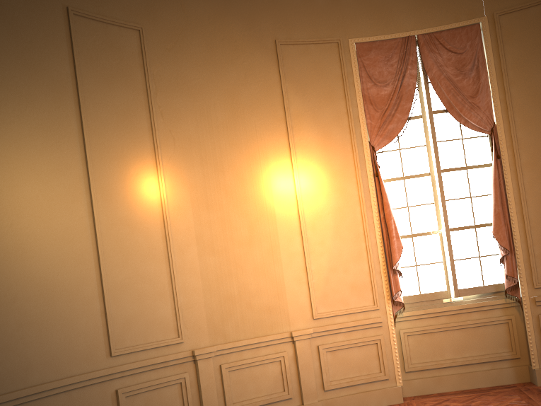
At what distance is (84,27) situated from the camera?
17.9 ft

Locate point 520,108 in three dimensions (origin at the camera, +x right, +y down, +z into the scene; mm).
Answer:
(2497, -950, 6181)

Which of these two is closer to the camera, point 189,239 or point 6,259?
point 6,259

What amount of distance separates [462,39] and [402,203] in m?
1.78

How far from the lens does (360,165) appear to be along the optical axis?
6.43 meters

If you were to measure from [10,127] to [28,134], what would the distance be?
0.50 ft

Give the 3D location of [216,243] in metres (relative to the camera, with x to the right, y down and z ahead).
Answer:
(-0.49, 0.38, 5.86)

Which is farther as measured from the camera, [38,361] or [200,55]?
[200,55]

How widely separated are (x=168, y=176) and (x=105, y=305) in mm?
1313

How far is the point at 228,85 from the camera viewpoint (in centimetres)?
622

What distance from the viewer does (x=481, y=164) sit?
21.2ft

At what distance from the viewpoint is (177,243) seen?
564 centimetres

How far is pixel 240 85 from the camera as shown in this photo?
247 inches

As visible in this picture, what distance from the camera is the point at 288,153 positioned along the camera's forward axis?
6.32m

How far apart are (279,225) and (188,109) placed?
1.37m

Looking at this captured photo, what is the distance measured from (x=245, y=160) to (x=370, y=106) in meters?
1.45

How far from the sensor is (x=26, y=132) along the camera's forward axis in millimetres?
4812

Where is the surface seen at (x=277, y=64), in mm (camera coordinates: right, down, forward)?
(79, -1376, 6444)

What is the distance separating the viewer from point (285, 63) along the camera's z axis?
647 cm

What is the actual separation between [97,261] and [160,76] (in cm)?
182

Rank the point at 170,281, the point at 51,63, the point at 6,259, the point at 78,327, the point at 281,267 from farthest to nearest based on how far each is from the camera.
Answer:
the point at 281,267, the point at 170,281, the point at 51,63, the point at 78,327, the point at 6,259

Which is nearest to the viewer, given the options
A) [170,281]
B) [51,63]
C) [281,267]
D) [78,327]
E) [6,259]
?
[6,259]

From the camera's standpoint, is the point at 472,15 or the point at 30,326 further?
the point at 472,15
